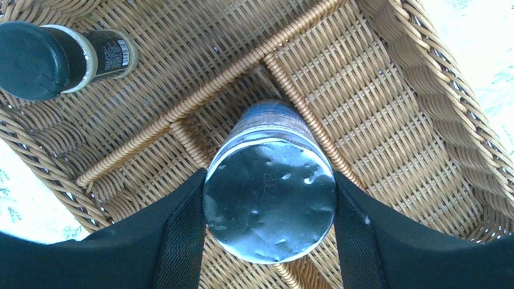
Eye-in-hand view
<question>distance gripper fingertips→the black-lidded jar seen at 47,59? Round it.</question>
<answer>13 cm</answer>
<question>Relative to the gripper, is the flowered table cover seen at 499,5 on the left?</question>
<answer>no</answer>
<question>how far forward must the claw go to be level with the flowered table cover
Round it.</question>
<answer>17 cm</answer>
